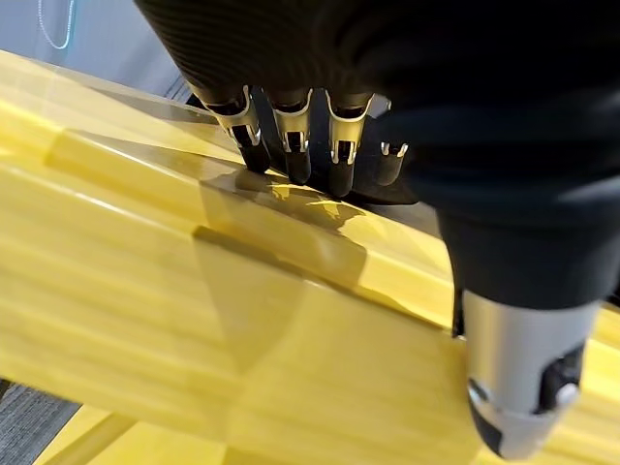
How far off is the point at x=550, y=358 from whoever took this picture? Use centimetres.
Approximately 6.4 cm

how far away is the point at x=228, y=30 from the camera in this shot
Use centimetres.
Approximately 6.5 cm

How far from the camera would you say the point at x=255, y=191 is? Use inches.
Approximately 4.1 in

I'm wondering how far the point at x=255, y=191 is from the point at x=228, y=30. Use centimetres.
Approximately 4.8 cm

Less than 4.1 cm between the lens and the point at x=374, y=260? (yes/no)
No

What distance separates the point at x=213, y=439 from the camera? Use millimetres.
Approximately 103 mm

